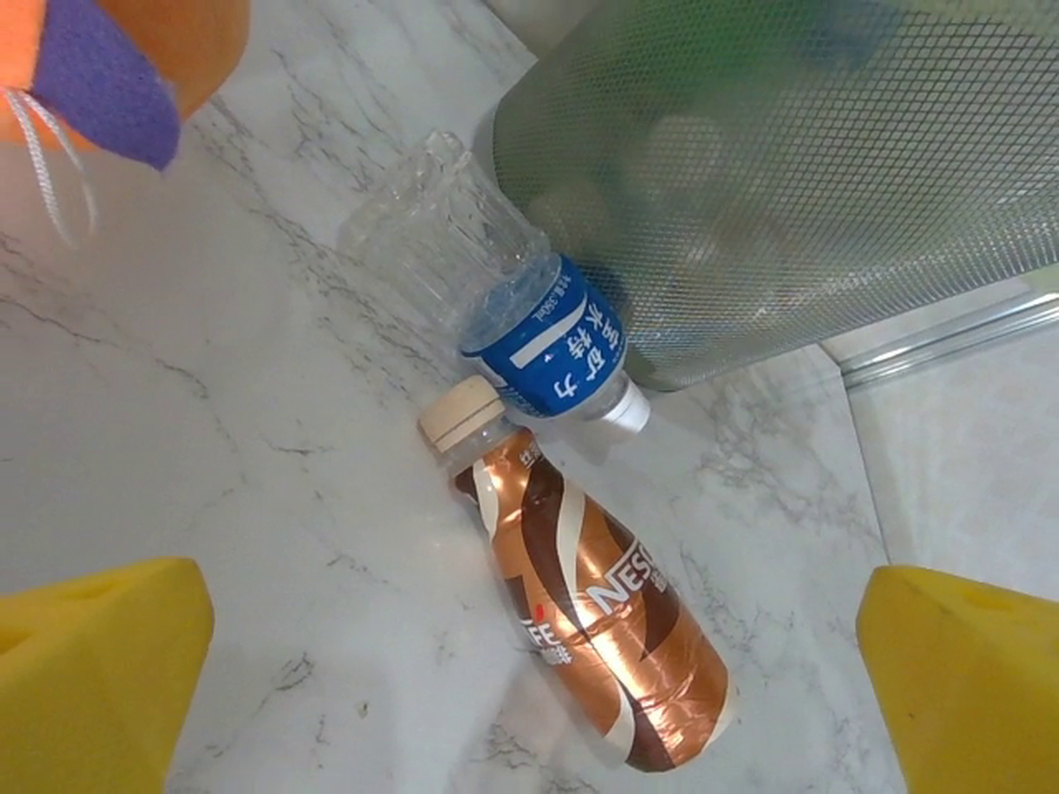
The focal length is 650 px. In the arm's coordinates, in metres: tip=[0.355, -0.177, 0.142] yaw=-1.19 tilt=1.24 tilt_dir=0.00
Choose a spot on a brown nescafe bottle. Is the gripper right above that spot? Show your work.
Brown nescafe bottle: pixel (586, 621)
Where the gripper would land: (176, 675)
Error right in the image ≈ 0.121 m
Error up in the image ≈ 0.029 m
Image right, in the arm's axes = (cos(yaw), sin(yaw)) = (cos(-1.19), sin(-1.19)) = (0.372, -0.928)
Image up, in the arm's axes = (-sin(yaw), cos(yaw)) = (0.928, 0.372)
Move = error right * image right + error up * image up = 0.121 * (0.372, -0.928) + 0.029 * (0.928, 0.372) = (0.072, -0.101) m
New position = tip + move = (0.355, -0.177) + (0.072, -0.101) = (0.427, -0.278) m
Distance to move = sqrt(0.072^2 + (-0.101)^2) = 0.124 m
Lined up (within 0.02 m)? 0.124 >= 0.02, so no
